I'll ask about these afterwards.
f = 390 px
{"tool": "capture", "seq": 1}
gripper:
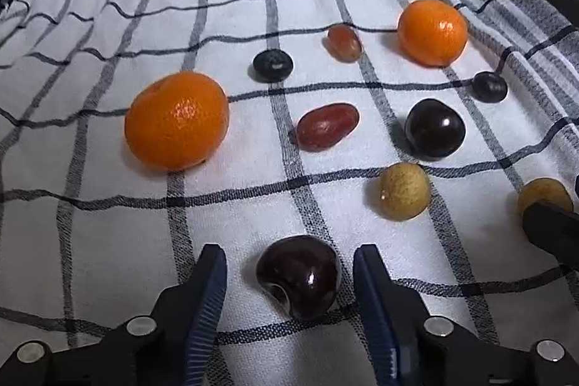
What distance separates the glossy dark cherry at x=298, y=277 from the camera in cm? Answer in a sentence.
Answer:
The glossy dark cherry at x=298, y=277 is at a depth of 11.6 cm.
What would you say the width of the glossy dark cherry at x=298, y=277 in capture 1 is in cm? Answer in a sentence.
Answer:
From the image, the width of the glossy dark cherry at x=298, y=277 in capture 1 is estimated at 2.8 cm.
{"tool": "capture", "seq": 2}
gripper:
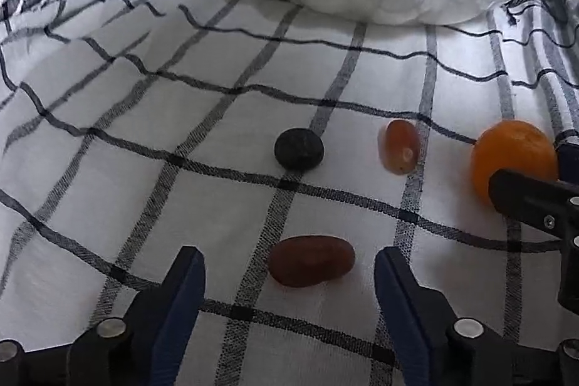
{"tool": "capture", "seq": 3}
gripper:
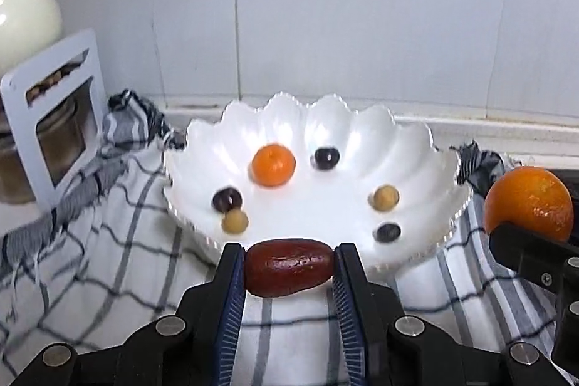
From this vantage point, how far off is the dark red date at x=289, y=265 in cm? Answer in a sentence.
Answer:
The distance between the lens and the dark red date at x=289, y=265 is 11.3 cm.
